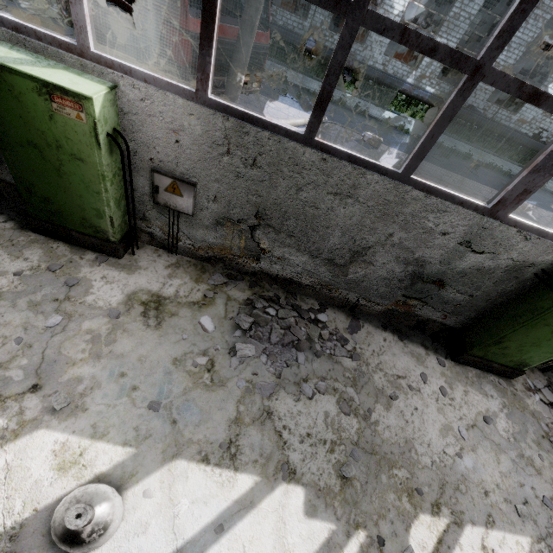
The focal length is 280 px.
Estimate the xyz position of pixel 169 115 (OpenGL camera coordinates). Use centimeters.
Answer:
(-129, 194, -334)

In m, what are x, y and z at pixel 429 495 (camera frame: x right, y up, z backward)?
(2.08, -2.97, -3.75)

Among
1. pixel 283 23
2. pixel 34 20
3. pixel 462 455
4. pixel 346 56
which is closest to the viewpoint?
pixel 346 56

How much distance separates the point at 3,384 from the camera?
3.13 metres

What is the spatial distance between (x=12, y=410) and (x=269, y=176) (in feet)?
13.2

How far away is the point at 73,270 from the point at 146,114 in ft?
8.49

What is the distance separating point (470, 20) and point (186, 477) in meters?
28.8

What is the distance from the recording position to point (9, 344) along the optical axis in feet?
11.1

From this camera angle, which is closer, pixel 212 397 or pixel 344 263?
pixel 212 397

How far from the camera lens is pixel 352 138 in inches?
480

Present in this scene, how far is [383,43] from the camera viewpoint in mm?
20219

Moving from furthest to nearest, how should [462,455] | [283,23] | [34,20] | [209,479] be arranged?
1. [283,23]
2. [34,20]
3. [462,455]
4. [209,479]

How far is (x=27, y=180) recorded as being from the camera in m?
3.75

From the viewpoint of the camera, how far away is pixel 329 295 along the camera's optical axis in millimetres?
5289

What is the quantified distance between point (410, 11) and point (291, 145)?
42951mm

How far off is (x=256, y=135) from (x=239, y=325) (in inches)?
108

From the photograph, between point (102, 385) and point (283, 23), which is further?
point (283, 23)

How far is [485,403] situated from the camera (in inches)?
198

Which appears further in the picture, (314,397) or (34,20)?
(34,20)

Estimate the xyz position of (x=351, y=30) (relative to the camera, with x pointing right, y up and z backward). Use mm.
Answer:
(702, 2308, -2596)

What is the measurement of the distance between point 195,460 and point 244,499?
0.70 metres

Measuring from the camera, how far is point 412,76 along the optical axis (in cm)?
2133

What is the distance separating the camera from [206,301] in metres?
4.62
